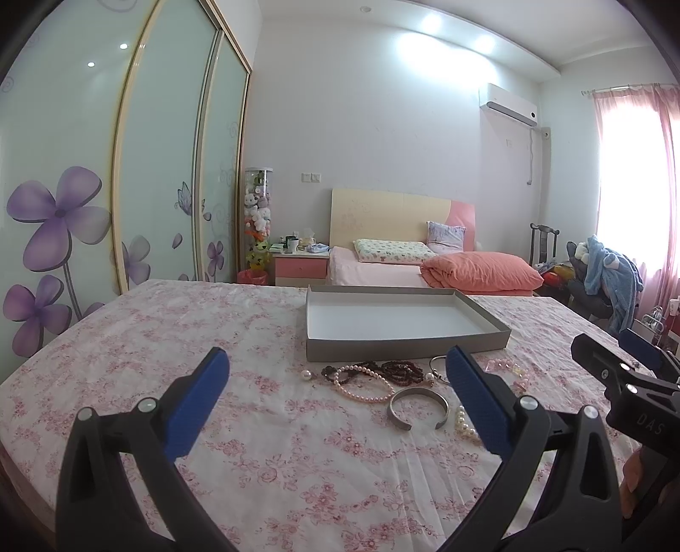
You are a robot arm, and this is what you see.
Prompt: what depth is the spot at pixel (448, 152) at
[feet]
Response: approx. 7.5 feet

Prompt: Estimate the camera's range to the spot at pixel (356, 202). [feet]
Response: approx. 7.6 feet

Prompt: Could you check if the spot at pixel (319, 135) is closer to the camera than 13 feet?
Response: yep

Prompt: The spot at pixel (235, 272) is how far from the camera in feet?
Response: approx. 7.8 feet

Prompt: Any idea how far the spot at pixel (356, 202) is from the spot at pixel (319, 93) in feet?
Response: approx. 3.8 feet

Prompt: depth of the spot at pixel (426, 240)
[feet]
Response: approx. 8.1 feet

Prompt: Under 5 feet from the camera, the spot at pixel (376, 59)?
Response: nope

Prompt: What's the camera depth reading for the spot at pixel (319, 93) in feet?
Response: approx. 6.7 feet

